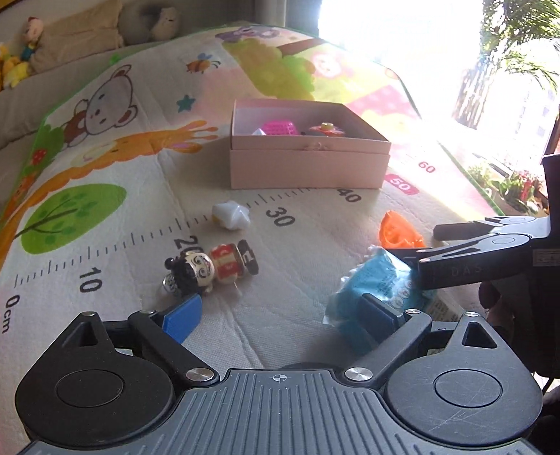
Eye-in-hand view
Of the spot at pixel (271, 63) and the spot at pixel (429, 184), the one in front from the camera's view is the spot at pixel (429, 184).
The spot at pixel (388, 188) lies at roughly 354 millimetres from the camera.
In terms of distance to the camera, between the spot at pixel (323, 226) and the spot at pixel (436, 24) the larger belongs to the spot at pixel (436, 24).
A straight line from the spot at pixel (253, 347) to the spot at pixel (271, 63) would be 601 millimetres long.
